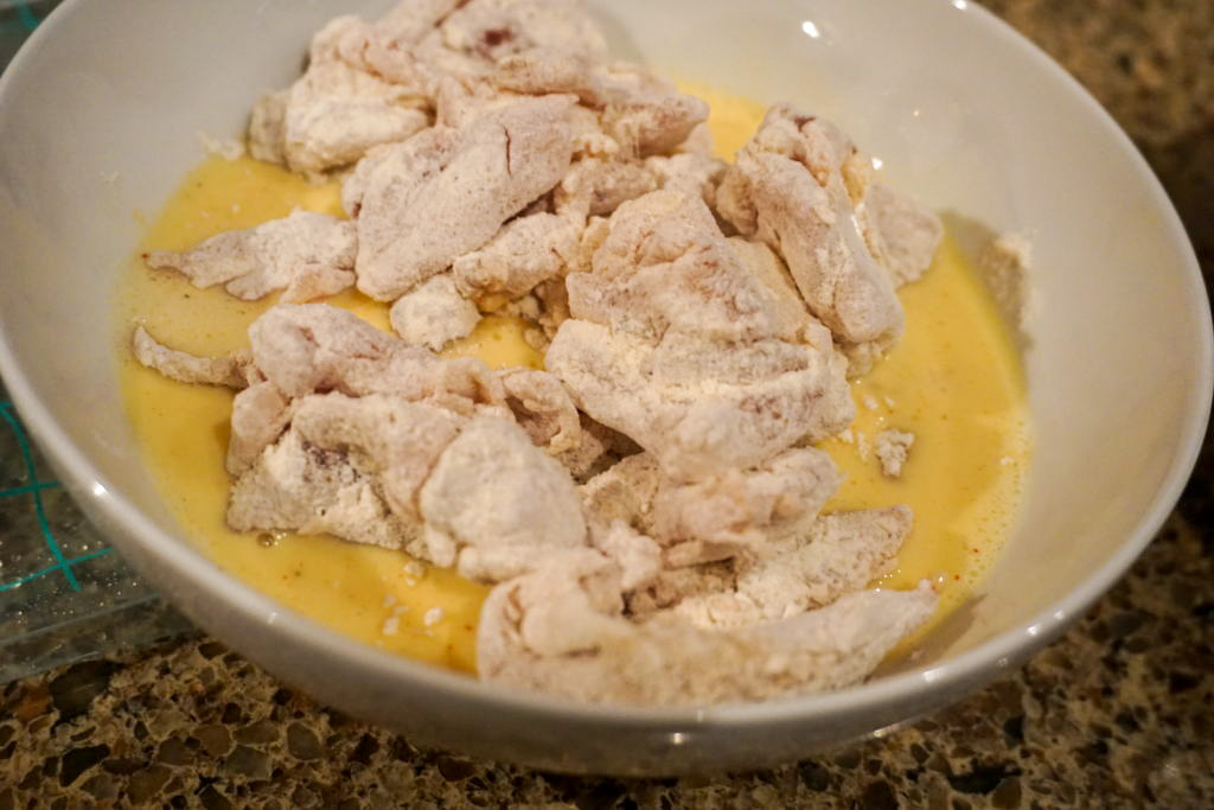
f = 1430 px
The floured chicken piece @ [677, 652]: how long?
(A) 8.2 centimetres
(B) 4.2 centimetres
A

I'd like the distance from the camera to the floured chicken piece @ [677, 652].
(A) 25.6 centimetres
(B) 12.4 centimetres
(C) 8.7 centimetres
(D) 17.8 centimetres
A

